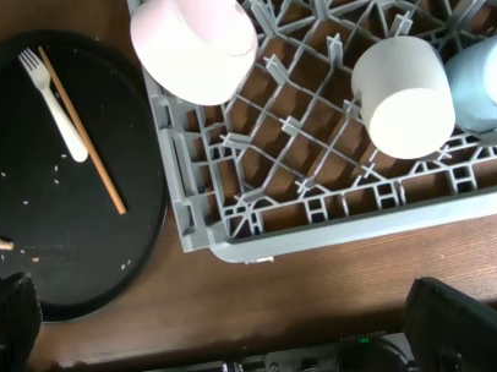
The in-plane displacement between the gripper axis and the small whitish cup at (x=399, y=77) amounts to 125 mm to the right and 1 mm up.
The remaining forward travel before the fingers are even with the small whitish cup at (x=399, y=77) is 208 mm.
